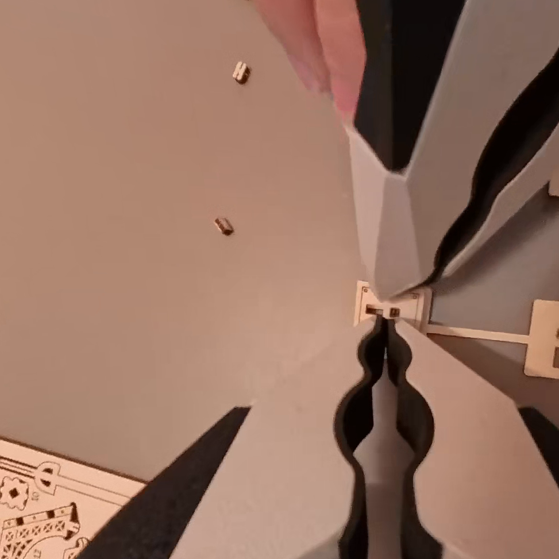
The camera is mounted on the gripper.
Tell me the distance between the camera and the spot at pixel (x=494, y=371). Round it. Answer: 14 centimeters
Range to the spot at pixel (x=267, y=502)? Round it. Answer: 7 centimeters
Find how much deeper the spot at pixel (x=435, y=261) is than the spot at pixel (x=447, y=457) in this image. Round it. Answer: 5 centimeters
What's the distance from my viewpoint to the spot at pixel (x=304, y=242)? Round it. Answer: 17 centimeters
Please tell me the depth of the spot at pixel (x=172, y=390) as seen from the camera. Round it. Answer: 18 centimeters
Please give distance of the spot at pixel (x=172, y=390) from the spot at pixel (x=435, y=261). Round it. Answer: 11 centimeters
